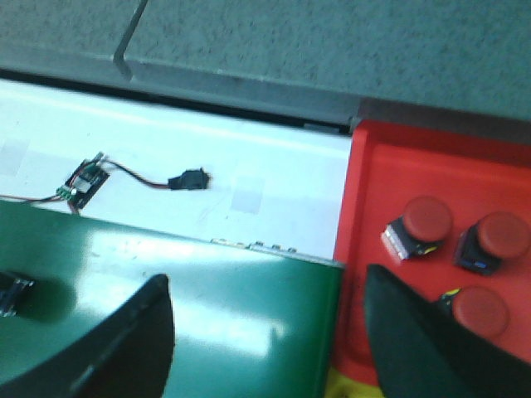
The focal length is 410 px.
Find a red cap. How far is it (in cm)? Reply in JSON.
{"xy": [426, 217], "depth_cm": 32.2}
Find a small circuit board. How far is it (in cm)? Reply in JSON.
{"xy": [78, 190], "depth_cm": 43.3}
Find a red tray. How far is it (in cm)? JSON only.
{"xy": [401, 163], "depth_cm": 42.3}
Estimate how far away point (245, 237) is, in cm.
41.1
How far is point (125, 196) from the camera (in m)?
0.438
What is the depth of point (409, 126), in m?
0.390
